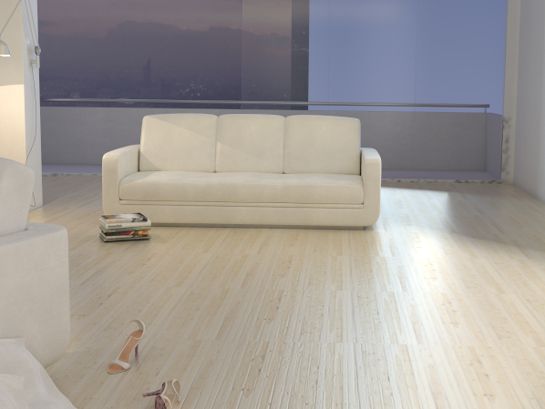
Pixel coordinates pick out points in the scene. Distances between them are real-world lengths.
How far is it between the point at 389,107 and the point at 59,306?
6.65 m

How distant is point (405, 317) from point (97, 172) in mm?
6469

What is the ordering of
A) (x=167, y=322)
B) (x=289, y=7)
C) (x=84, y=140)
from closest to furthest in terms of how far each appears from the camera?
(x=167, y=322)
(x=289, y=7)
(x=84, y=140)

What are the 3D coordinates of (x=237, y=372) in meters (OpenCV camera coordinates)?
(-0.14, 0.66, 3.22)

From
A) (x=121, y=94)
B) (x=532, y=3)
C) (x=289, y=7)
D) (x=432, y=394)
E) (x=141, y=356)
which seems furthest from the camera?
(x=121, y=94)

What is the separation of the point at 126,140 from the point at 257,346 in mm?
7487

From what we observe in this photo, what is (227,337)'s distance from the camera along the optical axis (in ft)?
12.0

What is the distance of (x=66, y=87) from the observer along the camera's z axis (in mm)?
13646

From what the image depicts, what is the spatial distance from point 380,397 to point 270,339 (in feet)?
2.58

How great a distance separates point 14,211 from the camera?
301cm

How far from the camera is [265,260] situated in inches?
205

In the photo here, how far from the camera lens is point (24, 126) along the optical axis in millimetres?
6920

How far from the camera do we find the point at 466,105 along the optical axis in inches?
359

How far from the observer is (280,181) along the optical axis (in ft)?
20.6

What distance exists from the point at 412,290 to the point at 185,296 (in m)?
1.24

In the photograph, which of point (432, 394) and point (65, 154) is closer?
point (432, 394)

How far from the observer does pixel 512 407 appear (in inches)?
112

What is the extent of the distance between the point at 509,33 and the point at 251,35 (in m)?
2.94

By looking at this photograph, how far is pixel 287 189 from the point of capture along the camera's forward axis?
6.24 m

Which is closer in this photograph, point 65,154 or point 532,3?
point 532,3

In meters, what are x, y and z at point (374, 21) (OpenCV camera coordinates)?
(1.15, -2.08, 9.07)

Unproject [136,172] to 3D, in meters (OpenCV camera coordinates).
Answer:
(-1.12, -0.27, 6.74)

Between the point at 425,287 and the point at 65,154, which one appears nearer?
the point at 425,287
